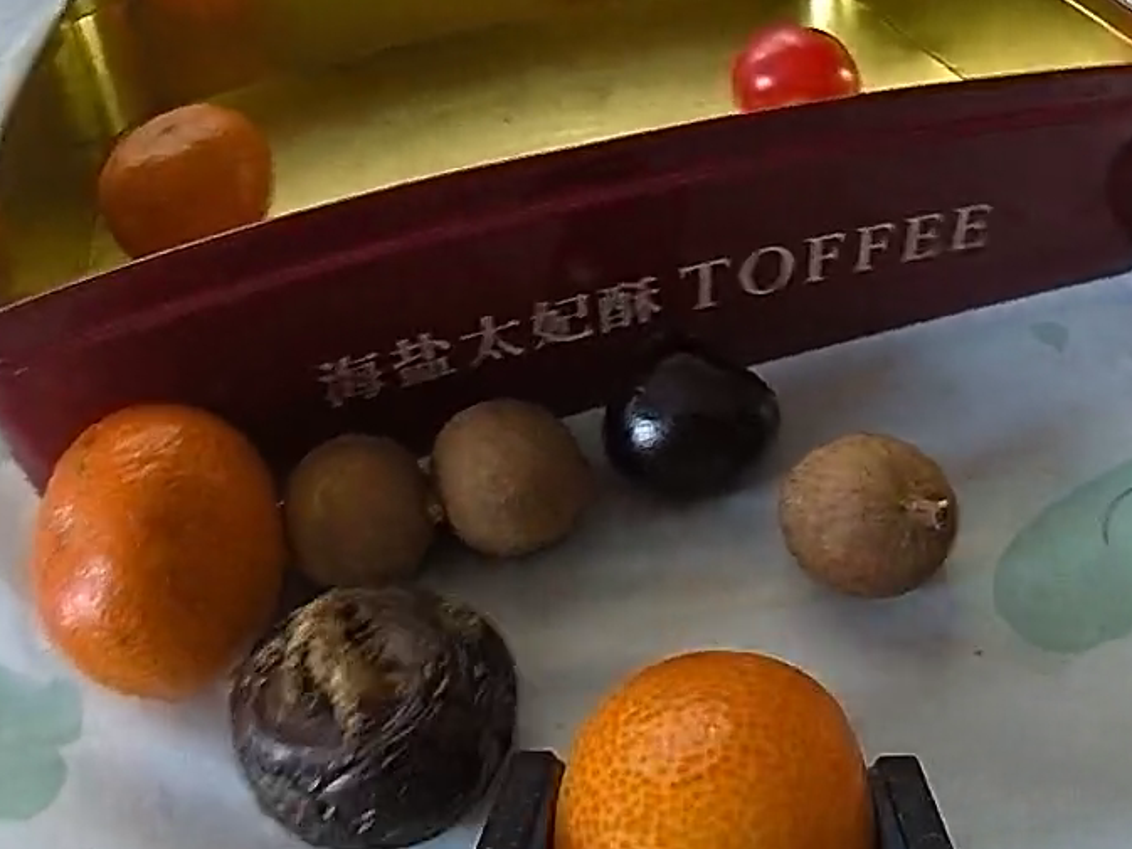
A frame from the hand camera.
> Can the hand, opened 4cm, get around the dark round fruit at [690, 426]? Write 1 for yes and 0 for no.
1
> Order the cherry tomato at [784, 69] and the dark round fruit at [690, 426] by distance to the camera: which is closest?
dark round fruit
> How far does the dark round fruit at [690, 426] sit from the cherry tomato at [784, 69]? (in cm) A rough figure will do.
11
